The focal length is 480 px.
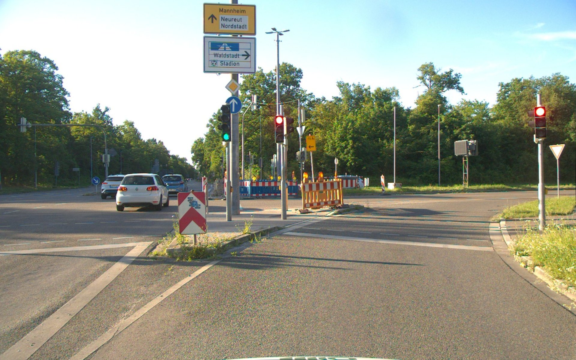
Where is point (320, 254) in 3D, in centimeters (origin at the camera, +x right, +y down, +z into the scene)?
(52, 138, 900)

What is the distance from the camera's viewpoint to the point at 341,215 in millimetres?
17167

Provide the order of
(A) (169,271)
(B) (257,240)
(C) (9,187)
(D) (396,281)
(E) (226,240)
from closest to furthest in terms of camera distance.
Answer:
(D) (396,281)
(A) (169,271)
(E) (226,240)
(B) (257,240)
(C) (9,187)

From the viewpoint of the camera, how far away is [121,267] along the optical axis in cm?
787

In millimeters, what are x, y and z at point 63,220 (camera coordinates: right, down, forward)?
(-7488, 1342, 15791)

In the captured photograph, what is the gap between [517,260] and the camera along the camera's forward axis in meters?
9.05

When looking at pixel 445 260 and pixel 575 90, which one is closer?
pixel 445 260

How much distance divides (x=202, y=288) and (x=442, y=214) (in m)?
13.5

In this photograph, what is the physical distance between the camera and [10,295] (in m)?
6.09

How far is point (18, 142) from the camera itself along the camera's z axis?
68.0m

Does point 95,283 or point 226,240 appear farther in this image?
point 226,240

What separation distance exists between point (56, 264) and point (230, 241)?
10.2 feet

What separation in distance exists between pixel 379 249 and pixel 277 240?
7.27 ft

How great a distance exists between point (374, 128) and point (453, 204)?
5017cm

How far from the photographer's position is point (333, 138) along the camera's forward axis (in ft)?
212

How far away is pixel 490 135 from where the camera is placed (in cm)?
7299

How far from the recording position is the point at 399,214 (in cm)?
1774

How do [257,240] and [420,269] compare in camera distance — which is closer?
[420,269]

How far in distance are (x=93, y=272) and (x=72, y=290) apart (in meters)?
1.10

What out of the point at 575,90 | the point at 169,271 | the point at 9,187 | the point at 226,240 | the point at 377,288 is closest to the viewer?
the point at 377,288

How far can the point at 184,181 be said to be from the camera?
3325cm

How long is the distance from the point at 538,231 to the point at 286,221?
7298 mm

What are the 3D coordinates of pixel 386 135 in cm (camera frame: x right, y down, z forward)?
(1395, -593, 7194)
